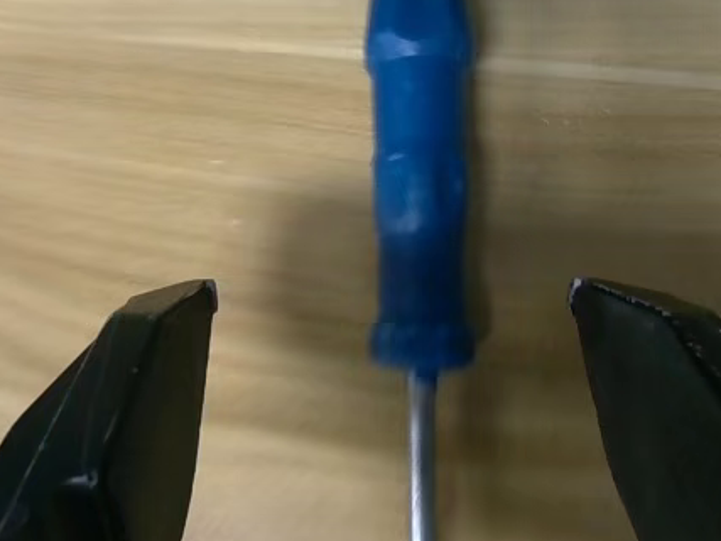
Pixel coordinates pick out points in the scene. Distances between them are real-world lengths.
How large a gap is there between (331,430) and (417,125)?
0.06 meters

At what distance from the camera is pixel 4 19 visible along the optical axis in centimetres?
14.7

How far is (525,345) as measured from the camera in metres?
0.12

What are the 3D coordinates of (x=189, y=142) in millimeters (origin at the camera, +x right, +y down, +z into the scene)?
(-36, -26, 137)

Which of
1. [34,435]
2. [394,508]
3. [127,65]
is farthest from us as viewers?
[127,65]

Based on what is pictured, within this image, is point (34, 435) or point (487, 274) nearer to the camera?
point (34, 435)

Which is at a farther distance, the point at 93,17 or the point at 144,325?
the point at 93,17

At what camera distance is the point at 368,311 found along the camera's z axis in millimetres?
126

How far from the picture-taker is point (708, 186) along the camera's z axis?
0.12 metres

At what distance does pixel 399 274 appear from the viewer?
11.5 centimetres

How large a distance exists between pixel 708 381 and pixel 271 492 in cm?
7.8

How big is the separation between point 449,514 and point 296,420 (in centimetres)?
3.1

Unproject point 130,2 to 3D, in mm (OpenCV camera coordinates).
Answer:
(-51, -60, 144)

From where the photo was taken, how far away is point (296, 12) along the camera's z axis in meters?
0.14

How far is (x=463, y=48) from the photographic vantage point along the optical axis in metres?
0.12

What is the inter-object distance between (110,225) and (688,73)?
118mm

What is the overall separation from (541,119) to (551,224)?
0.02m

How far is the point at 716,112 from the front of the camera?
0.412 feet

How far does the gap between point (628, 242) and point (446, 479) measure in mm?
54

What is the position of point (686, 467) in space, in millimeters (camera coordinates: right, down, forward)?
(35, 21, 74)

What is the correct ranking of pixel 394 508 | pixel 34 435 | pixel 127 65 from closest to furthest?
pixel 34 435, pixel 394 508, pixel 127 65

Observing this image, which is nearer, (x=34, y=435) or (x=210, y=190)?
(x=34, y=435)

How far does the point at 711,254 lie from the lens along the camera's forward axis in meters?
0.12
